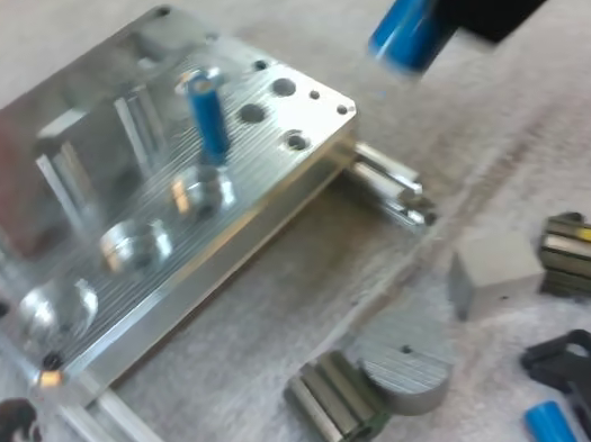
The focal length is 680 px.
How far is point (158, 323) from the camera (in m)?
0.355
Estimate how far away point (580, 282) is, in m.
0.372
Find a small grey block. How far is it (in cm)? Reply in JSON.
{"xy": [497, 268], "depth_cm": 36.2}
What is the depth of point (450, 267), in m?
0.386
